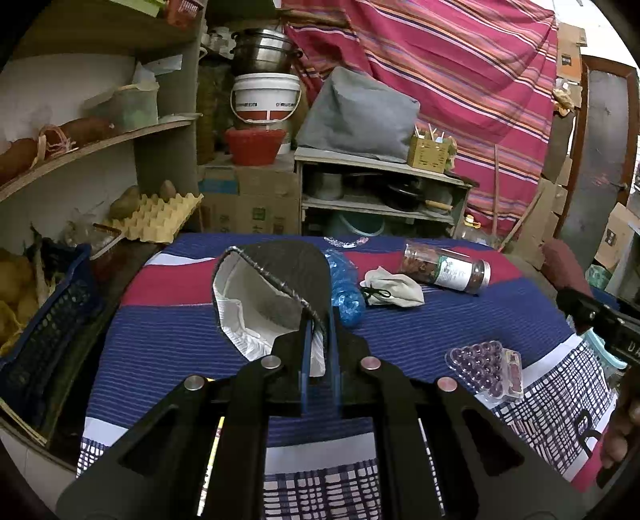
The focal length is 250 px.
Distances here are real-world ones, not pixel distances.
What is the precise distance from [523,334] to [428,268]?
194 millimetres

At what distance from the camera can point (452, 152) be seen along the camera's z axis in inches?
40.43

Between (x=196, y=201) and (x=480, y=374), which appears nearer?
(x=480, y=374)

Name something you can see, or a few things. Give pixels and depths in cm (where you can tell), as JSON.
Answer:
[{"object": "cloth-covered table", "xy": [459, 321], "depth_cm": 29.6}, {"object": "dark blue crate", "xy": [44, 339]}, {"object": "egg tray", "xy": [156, 218], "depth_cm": 59.3}, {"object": "pale cloth pouch", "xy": [394, 288], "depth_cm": 31.2}]

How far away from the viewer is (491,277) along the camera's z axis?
0.379 metres

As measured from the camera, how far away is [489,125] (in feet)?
3.597

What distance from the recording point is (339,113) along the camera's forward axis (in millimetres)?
885

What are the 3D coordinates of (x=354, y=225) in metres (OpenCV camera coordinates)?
(0.158, -0.140, 1.132)

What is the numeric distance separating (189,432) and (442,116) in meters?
1.483

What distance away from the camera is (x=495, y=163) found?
1.240m

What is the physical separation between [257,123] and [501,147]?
58.30 inches

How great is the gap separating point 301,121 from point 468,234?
3.528ft

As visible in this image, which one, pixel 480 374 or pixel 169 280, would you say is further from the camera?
pixel 169 280

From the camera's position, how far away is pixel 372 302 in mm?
302

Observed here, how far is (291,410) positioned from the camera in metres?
0.061

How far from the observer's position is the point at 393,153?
0.920m

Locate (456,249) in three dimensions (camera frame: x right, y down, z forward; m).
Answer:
(0.266, -0.011, 0.432)

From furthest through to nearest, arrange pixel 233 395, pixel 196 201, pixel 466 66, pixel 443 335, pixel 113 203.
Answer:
pixel 466 66
pixel 196 201
pixel 113 203
pixel 443 335
pixel 233 395
